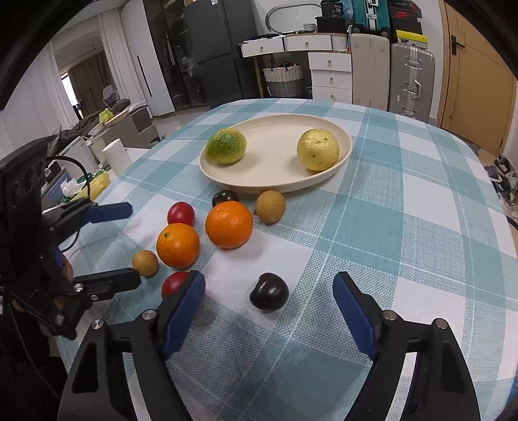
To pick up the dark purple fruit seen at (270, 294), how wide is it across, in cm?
2.3 cm
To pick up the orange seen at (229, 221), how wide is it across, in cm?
4.0 cm
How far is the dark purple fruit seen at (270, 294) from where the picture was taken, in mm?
124 mm
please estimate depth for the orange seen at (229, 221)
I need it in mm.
157 mm
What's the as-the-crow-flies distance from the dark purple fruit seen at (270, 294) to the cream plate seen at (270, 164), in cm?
17.5 cm
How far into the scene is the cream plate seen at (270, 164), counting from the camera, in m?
0.249 m
